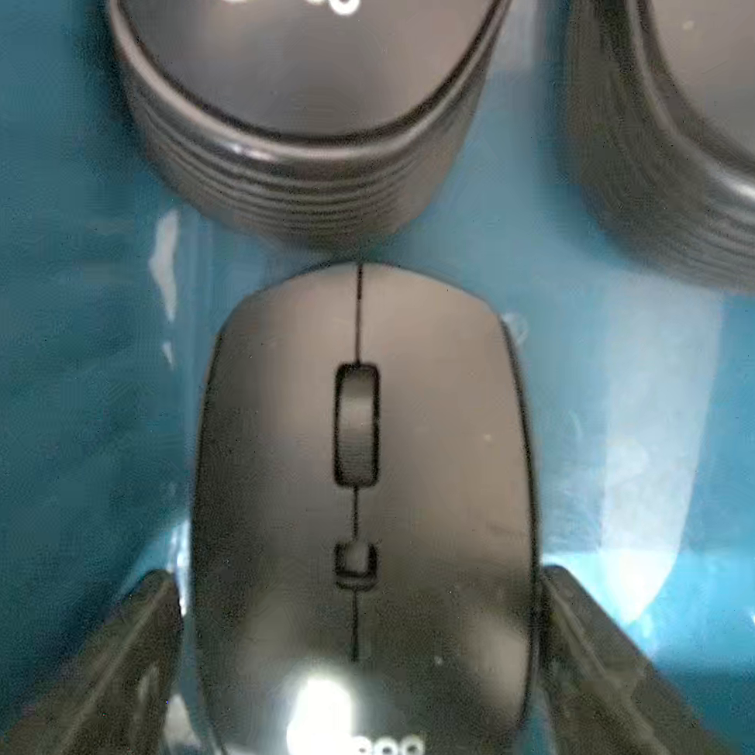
[request] How far above or below the gripper's pointing line does the matte black oval mouse near (359, 505) sit in the in-hand camera, in inches? Answer in a sentence.
[reply] On the wrist cam picture, the matte black oval mouse near (359, 505) is away from where the fingers aim, vertically, by 1.1 inches up.
